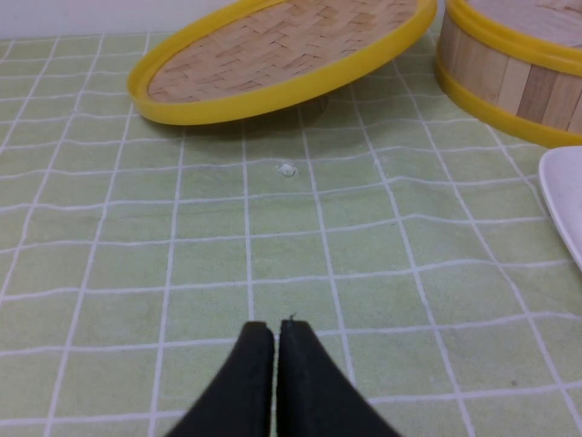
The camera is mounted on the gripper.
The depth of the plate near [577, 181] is 35.6 centimeters.
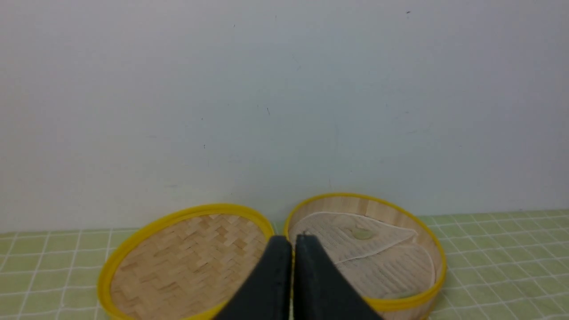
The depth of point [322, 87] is 63.3 centimeters.
